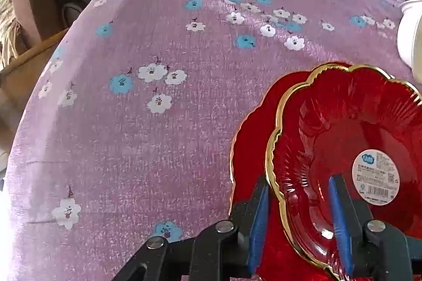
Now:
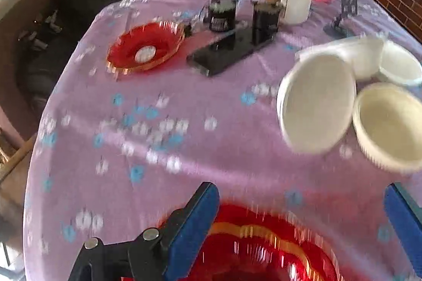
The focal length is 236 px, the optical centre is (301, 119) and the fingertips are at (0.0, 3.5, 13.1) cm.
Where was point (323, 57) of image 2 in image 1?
out of view
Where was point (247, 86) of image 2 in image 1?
[356, 13]
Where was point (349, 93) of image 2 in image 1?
out of view
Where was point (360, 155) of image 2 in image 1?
out of view
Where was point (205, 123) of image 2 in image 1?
[323, 25]
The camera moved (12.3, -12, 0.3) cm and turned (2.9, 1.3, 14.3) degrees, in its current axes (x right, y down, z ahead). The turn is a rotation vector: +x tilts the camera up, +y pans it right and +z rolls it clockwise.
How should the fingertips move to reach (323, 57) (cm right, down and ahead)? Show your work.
Same point in image 1: out of view, so can't triangulate
Depth ≈ 26.5 cm
Right of the camera ≈ 2.4 cm
Down from the camera ≈ -7.1 cm
From the fingertips = (right, down, depth) - fingertips = (2.4, -7.1, 26.5) - (0.0, 3.5, 13.1) = (2.4, -10.6, 13.4) cm
Is that point where the fingertips would close? no
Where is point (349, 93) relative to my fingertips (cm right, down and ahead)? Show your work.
Same point in image 1: out of view, so can't triangulate
Depth ≈ 31.8 cm
Right of the camera ≈ 6.5 cm
Down from the camera ≈ -3.7 cm
From the fingertips = (right, down, depth) - fingertips = (6.5, -3.7, 31.8) - (0.0, 3.5, 13.1) = (6.5, -7.2, 18.7) cm
Is that point where the fingertips would close? no
